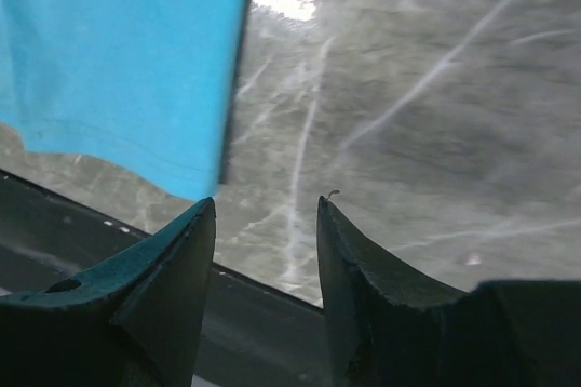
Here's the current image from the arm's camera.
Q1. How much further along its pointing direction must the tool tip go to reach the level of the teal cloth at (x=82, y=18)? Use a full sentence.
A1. Moving straight along its axis, the tool tip reaches the level of the teal cloth at (x=82, y=18) after 9.1 cm.

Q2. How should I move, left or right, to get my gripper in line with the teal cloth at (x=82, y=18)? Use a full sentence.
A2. To bring the tool in line with the teal cloth at (x=82, y=18), nudge it left.

